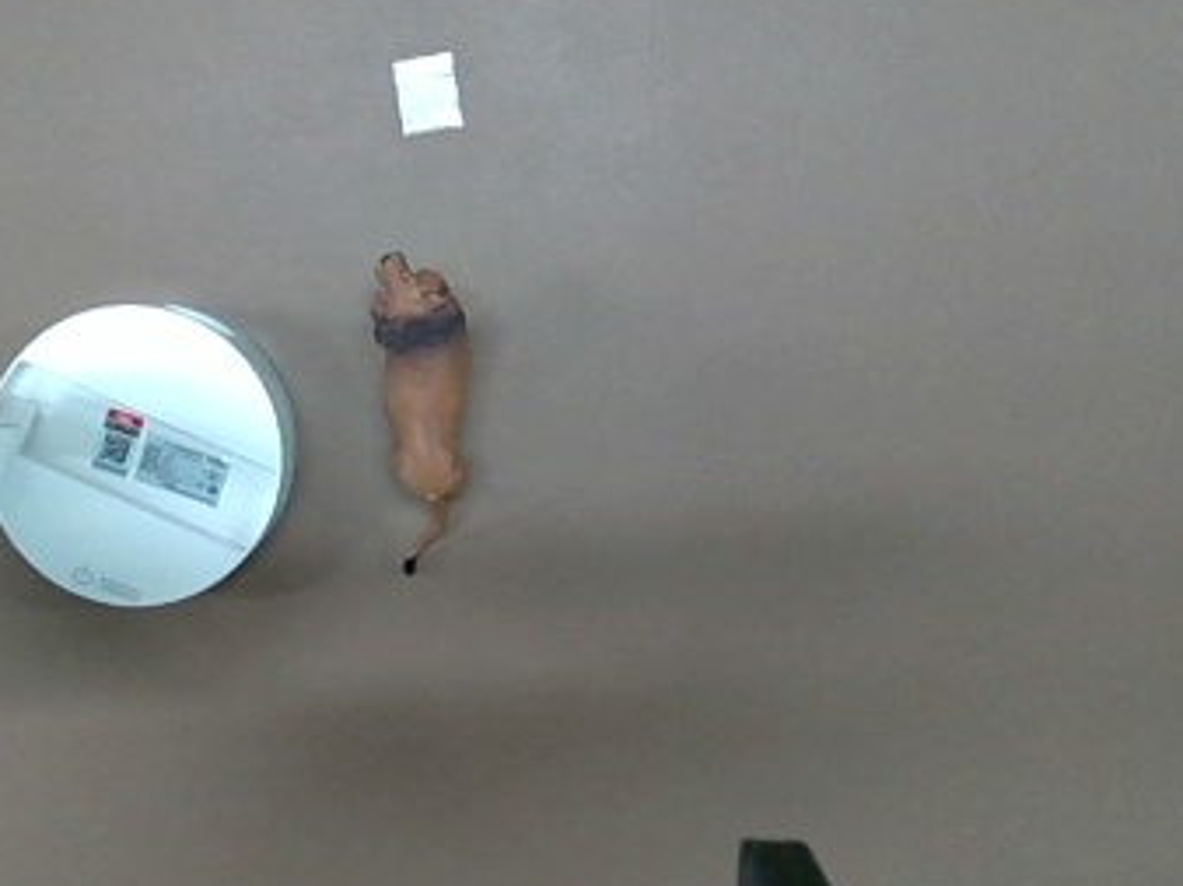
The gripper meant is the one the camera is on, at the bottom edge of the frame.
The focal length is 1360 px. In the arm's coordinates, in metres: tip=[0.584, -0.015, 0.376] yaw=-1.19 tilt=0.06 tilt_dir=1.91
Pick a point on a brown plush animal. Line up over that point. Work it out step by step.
Brown plush animal: pixel (421, 327)
Where the gripper would land: (460, 443)
Offset right in the picture ~ -0.011 m
Offset up in the picture ~ 0.046 m
Picture right, in the arm's axes = (cos(yaw), sin(yaw)) = (cos(-1.19), sin(-1.19)) = (0.372, -0.928)
Picture up, in the arm's axes = (-sin(yaw), cos(yaw)) = (0.928, 0.372)
Move = offset right * picture right + offset up * picture up = -0.011 * (0.372, -0.928) + 0.046 * (0.928, 0.372) = (0.039, 0.027) m
Goal = tip + move = (0.584, -0.015) + (0.039, 0.027) = (0.623, 0.012) m
Length of the move = sqrt(0.039**2 + 0.027**2) = 0.047 m
Lined up before the move (within 0.02 m)? 0.047 >= 0.02, so no
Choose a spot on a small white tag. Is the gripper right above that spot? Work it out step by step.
Small white tag: pixel (428, 96)
Where the gripper would land: (460, 443)
Offset right in the picture ~ -0.011 m
Offset up in the picture ~ 0.133 m
Picture right, in the arm's axes = (cos(yaw), sin(yaw)) = (cos(-1.19), sin(-1.19)) = (0.372, -0.928)
Picture up, in the arm's axes = (-sin(yaw), cos(yaw)) = (0.928, 0.372)
Move = offset right * picture right + offset up * picture up = -0.011 * (0.372, -0.928) + 0.133 * (0.928, 0.372) = (0.119, 0.060) m
Goal = tip + move = (0.584, -0.015) + (0.119, 0.060) = (0.703, 0.045) m
Length of the move = sqrt(0.119**2 + 0.060**2) = 0.133 m
Lined up (within 0.02 m)? 0.133 >= 0.02, so no
